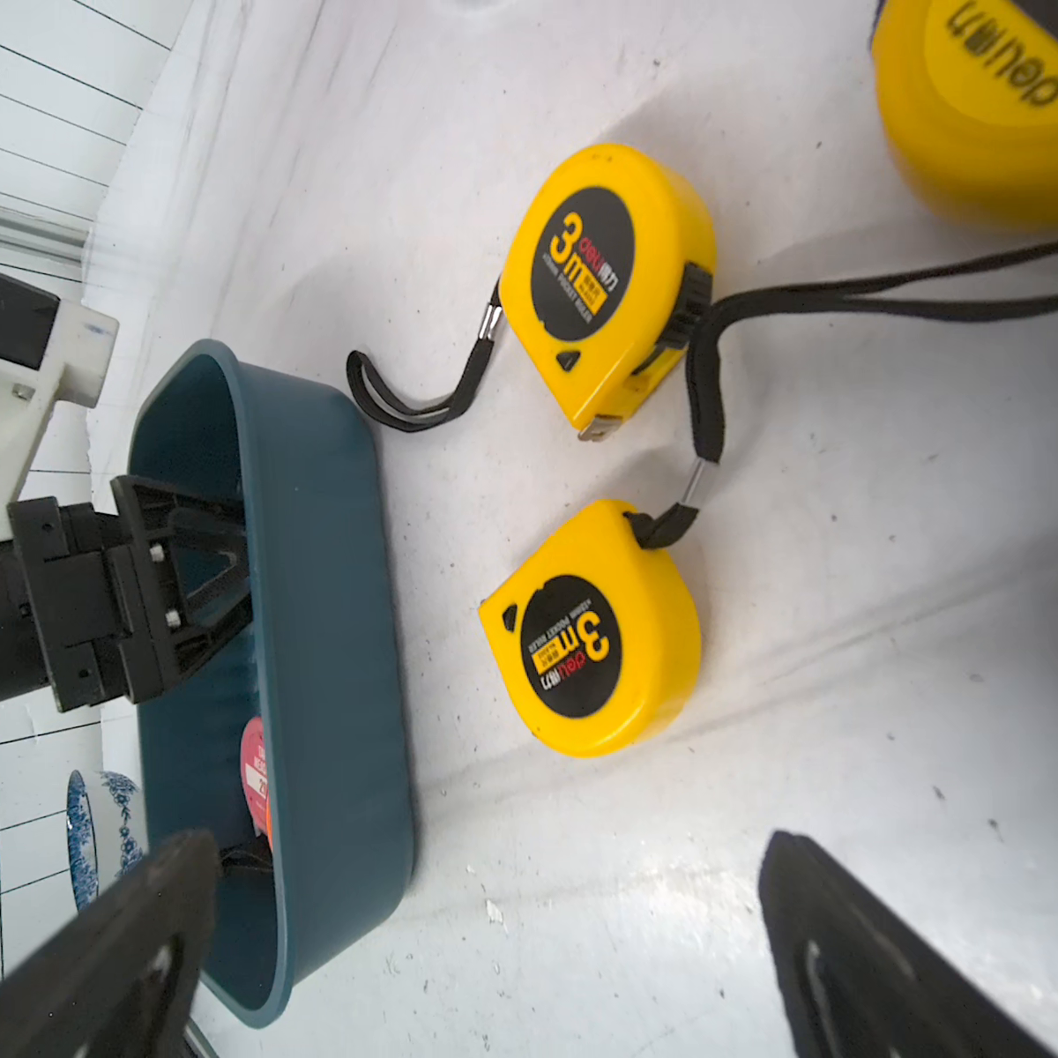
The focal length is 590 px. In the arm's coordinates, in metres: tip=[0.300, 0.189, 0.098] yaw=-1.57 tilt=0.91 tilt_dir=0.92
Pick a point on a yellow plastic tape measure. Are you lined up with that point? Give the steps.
Yellow plastic tape measure: pixel (1054, 108)
Spot straight below the gripper: (723, 749)
Offset right in the picture ≈ 0.066 m
Offset up in the picture ≈ 0.110 m
Picture right, in the arm's axes = (cos(yaw), sin(yaw)) = (cos(-1.57), sin(-1.57)) = (0.001, -1.000)
Picture up, in the arm's axes = (-sin(yaw), cos(yaw)) = (1.000, 0.001)
Move = offset right * picture right + offset up * picture up = 0.066 * (0.001, -1.000) + 0.110 * (1.000, 0.001) = (0.110, -0.066) m
Goal = tip + move = (0.300, 0.189) + (0.110, -0.066) = (0.410, 0.123) m
Distance to move = sqrt(0.110^2 + (-0.066)^2) = 0.128 m
Lined up (within 0.02 m)? 0.128 >= 0.02, so no
